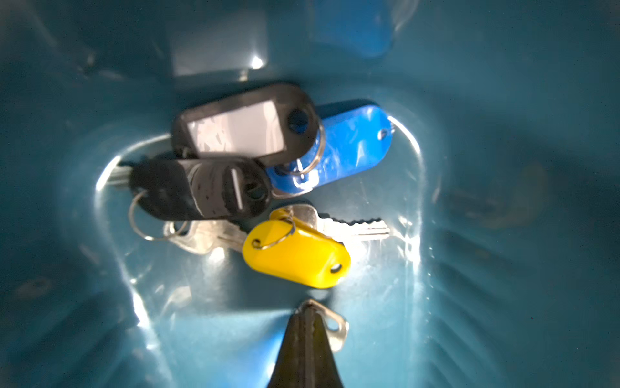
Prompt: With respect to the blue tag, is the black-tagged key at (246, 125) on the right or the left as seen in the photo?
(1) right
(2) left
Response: (2)

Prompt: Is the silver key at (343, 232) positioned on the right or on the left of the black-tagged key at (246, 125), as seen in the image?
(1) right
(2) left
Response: (1)

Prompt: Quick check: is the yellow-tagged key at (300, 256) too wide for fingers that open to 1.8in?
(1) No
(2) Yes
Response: (1)

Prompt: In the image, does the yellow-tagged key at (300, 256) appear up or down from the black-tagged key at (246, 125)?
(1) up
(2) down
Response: (2)

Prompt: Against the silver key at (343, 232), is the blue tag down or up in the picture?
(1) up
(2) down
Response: (1)

